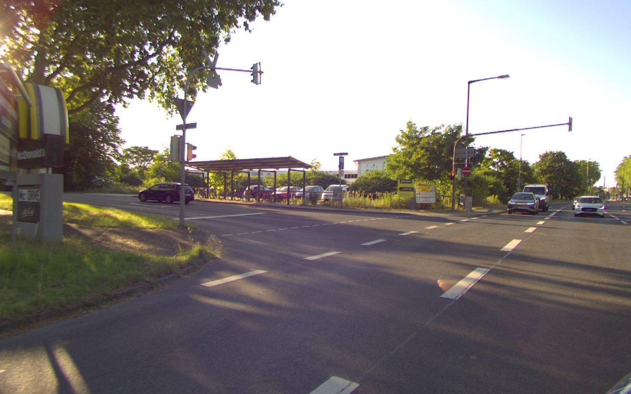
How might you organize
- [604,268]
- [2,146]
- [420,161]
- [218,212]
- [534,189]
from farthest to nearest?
[534,189]
[420,161]
[218,212]
[604,268]
[2,146]

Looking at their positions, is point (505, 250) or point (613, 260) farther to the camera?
point (505, 250)

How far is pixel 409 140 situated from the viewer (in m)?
35.5

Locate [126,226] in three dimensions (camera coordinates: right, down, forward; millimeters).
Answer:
(-5908, 882, 12362)

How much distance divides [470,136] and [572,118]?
8017 millimetres

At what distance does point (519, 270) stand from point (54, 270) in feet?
26.6

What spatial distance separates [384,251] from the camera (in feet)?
32.8

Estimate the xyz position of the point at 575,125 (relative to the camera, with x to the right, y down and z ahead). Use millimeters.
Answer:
(16138, -4260, 26621)

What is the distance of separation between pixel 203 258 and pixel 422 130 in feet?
102

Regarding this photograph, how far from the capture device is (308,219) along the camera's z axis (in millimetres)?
18838

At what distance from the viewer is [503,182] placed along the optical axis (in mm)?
57211

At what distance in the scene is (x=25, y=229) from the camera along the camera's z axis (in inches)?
338

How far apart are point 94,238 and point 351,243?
22.2 feet

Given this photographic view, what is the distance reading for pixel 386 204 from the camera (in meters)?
29.3

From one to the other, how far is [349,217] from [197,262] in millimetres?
12772

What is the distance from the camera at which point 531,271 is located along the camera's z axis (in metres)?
8.06

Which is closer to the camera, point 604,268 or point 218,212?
point 604,268

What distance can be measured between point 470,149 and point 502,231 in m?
20.1

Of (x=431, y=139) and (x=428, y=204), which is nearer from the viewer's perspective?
(x=428, y=204)

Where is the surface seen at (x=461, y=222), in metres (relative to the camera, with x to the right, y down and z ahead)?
(6.74, 1.14, 19.49)

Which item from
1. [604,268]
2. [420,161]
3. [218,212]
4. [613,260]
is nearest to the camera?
[604,268]

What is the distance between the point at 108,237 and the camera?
401 inches

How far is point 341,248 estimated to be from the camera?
1058cm
